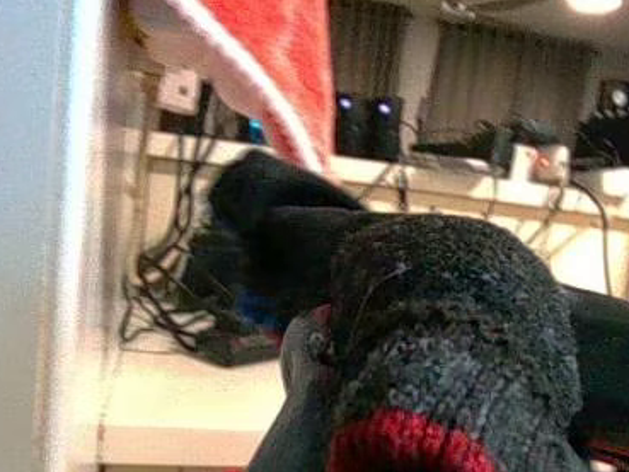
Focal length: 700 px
How far do you reckon the point at (69, 467) is from the point at (495, 285) in centimetres?
28.0 cm.
At what distance from the camera does the point at (484, 154) appear in centimetres?
106.0 cm.
How far are the point at (232, 94) and the point at (398, 278) from each other in centimetres?
33.3 cm.
How far from the camera would you say the point at (363, 258) is in centimetres?
7.2 cm.
